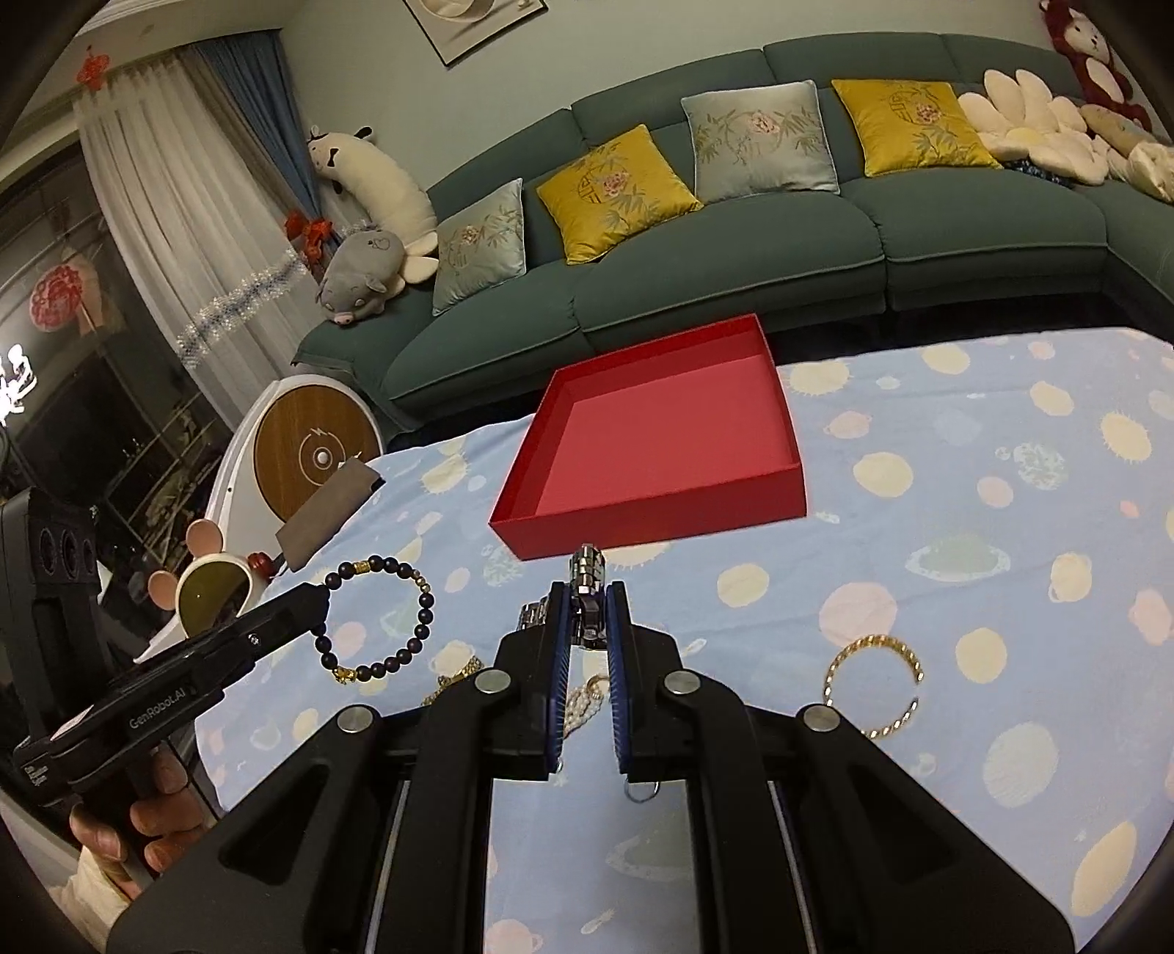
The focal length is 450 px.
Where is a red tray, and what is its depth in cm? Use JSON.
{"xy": [666, 439], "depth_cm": 42.2}
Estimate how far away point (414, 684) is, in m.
0.326
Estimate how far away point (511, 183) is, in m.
1.312
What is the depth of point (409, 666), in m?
0.342
